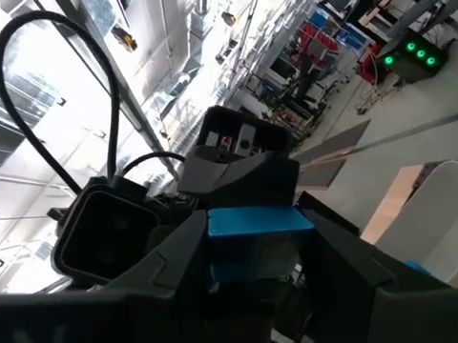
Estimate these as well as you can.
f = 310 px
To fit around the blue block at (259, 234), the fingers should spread 1 inch.
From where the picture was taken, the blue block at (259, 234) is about 3 inches away.
